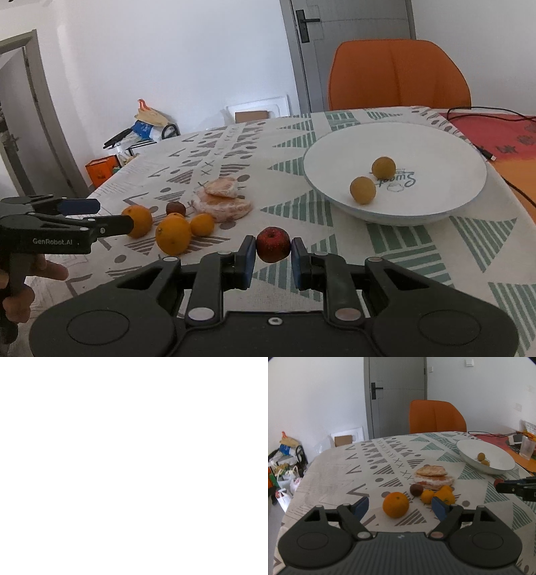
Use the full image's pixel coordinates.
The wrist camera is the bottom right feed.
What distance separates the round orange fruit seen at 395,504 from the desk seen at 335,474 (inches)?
8.1 inches.
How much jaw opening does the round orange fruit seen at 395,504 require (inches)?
1.6 inches.
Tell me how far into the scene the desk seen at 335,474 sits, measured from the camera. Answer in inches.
11.6 inches.
